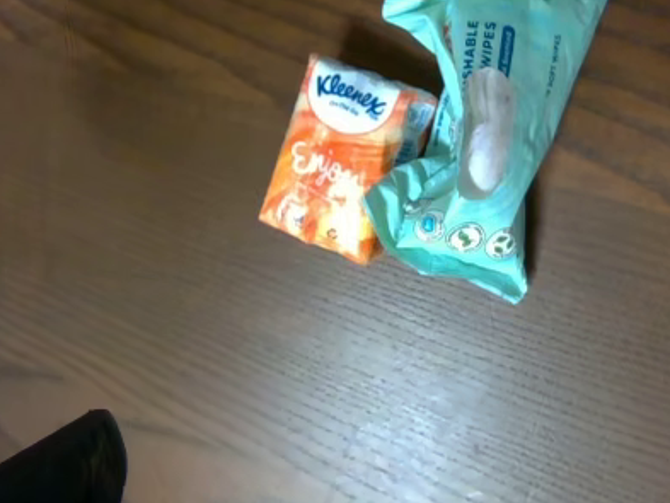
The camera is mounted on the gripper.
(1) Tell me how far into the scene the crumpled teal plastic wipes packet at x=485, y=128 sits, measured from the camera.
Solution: Approx. 18.5cm
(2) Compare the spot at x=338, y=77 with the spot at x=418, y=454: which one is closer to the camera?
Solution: The spot at x=338, y=77
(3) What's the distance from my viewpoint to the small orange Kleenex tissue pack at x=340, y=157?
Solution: Approx. 21.6cm
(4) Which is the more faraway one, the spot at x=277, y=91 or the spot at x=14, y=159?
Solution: The spot at x=14, y=159
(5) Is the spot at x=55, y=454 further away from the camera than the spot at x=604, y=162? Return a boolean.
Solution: False
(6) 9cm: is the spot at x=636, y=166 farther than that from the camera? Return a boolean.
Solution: True
